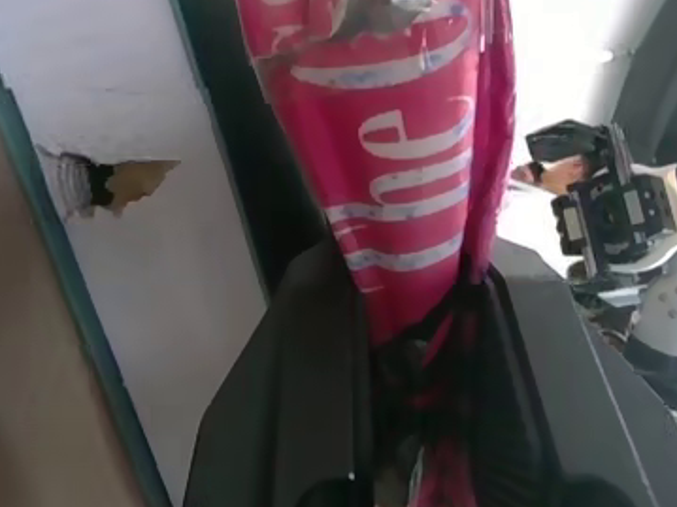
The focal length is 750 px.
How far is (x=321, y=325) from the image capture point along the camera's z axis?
0.227 ft

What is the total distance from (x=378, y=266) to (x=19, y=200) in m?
0.055

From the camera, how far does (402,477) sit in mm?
81

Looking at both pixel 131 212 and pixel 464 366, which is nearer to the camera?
pixel 464 366

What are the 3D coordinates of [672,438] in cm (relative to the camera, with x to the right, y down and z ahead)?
(2.9, 1.6, 6.7)

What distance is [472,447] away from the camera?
79 millimetres

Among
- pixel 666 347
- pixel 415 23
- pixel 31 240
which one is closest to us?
pixel 415 23

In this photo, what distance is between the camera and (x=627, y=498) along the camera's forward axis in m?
0.060

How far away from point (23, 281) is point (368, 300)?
0.051 metres

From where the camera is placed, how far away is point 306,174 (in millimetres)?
70

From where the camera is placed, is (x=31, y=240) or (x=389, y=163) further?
(x=31, y=240)

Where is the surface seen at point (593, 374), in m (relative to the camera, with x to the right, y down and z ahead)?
(0.023, 0.011, 0.067)

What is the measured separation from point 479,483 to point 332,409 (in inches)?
0.91

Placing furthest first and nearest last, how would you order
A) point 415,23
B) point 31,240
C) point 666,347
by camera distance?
point 666,347 > point 31,240 > point 415,23

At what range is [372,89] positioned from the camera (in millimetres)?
62

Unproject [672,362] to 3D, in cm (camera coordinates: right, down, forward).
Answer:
(17.8, 5.8, 40.1)

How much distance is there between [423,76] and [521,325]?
0.025 metres

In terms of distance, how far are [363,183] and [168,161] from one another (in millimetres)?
47

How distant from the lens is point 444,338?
0.252 feet

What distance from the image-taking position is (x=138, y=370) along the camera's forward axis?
0.383 feet

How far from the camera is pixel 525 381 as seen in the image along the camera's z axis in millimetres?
67

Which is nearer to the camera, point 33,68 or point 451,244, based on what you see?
point 451,244

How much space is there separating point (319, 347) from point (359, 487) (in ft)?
0.041
